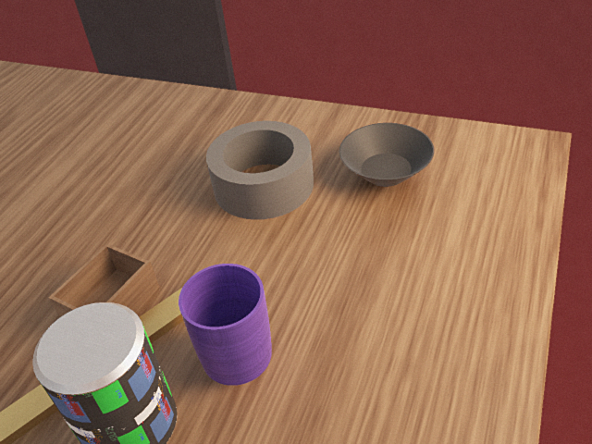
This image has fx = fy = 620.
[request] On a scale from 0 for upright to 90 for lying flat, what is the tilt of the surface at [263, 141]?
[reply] 0 deg.
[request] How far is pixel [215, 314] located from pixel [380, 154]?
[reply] 11.1 in.
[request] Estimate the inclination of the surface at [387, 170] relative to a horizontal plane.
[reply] 0 deg.
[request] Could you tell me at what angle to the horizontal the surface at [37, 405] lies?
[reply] 0 deg.
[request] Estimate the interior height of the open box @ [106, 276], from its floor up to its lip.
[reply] 1.3 in.
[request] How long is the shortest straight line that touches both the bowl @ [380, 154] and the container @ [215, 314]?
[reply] 7.5 in.
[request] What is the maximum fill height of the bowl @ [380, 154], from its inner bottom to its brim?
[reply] 1.0 in.
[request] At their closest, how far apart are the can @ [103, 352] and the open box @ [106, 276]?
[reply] 2.0 in.
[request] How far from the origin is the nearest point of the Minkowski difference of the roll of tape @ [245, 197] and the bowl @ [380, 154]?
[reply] 1.2 in.
